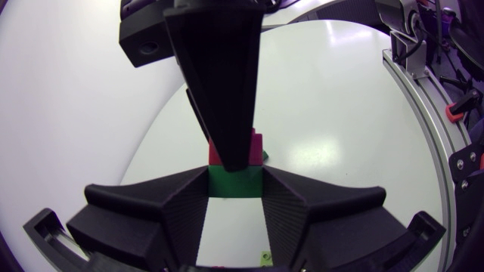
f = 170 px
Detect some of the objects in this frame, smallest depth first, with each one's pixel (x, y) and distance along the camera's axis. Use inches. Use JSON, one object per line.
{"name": "red block", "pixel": [214, 159], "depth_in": 4.0}
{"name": "red block", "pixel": [256, 151], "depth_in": 4.0}

